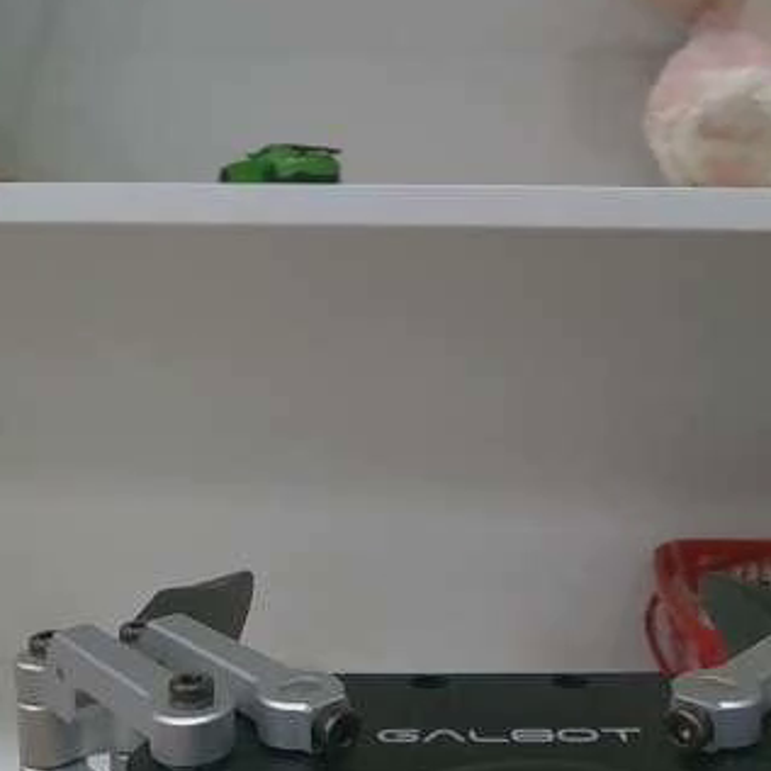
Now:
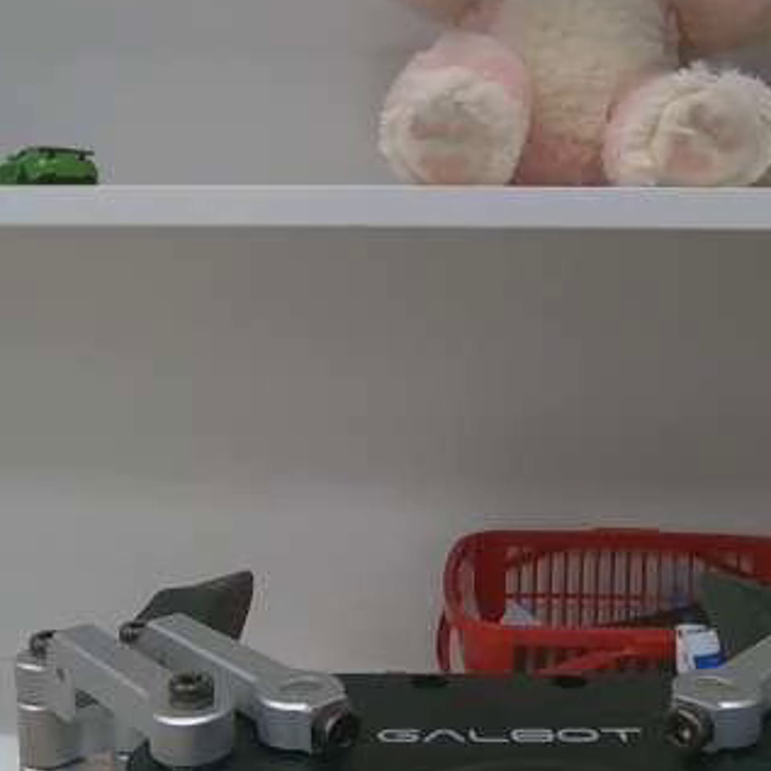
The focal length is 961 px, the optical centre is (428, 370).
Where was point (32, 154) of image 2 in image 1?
[279, 152]
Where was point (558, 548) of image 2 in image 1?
[750, 558]
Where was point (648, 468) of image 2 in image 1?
out of view
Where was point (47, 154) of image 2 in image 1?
[296, 152]
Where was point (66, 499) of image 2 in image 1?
[243, 504]
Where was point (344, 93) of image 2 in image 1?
[542, 93]
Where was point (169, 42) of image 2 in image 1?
[363, 40]
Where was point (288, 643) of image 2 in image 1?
[466, 652]
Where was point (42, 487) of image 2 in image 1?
[218, 491]
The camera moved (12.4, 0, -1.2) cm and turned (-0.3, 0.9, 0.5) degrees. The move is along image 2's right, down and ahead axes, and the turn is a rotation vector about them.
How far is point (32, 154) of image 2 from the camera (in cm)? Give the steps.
In image 1: (279, 152)
Lens distortion: small
Without the rotation = (279, 152) rotated by (0.3, -0.9, -0.5) degrees = (261, 148)
Parallax in x = 261 - 32 = 229 px
Pixels from centre = 261 - 428 = -167 px
Depth = (focal length * move right - pixels from centre * move ahead) / parallax = (961 * 12.4 - (-167) * (-1.2)) / 229 = (11916.4 - 200.4) / 229 = 11716 / 229 = 51.2 cm
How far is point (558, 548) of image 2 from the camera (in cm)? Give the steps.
In image 1: (750, 558)
Lens distortion: small
Without the rotation = (750, 558) rotated by (0.3, -0.9, -0.5) degrees = (735, 549)
Parallax in x = 735 - 558 = 177 px
Pixels from centre = 735 - 428 = 307 px
Depth = (focal length * move right - pixels from centre * move ahead) / parallax = (961 * 12.4 - 307 * (-1.2)) / 177 = (11916.4 - (-368.4)) / 177 = 12284.8 / 177 = 69.4 cm
